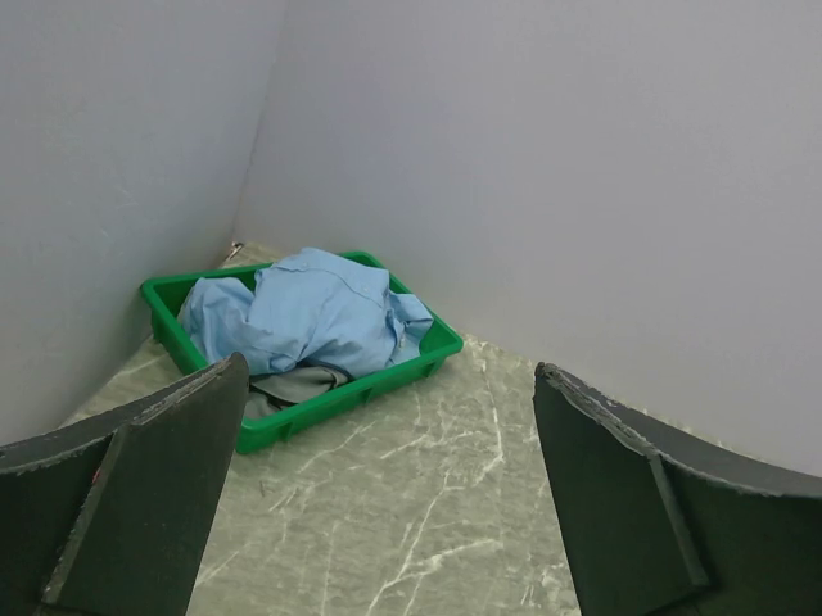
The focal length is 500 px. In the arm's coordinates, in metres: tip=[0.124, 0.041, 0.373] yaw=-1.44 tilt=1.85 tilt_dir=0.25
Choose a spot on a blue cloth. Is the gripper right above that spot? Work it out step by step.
Blue cloth: pixel (321, 308)
Where the gripper would land: below the image
Gap right in the image ≈ -0.006 m
Gap up in the image ≈ 0.373 m
Image right, in the arm's axes = (cos(yaw), sin(yaw)) = (cos(-1.44), sin(-1.44)) = (0.130, -0.991)
Image up, in the arm's axes = (-sin(yaw), cos(yaw)) = (0.991, 0.130)
Move = gap right × image right + gap up × image up = -0.006 × (0.130, -0.991) + 0.373 × (0.991, 0.130) = (0.369, 0.054) m
New position = tip + move = (0.124, 0.041) + (0.369, 0.054) = (0.493, 0.095) m
Length of the move = √(0.369² + 0.054²) = 0.373 m
Lined up (within 0.02 m)? 0.373 ≥ 0.02, so no
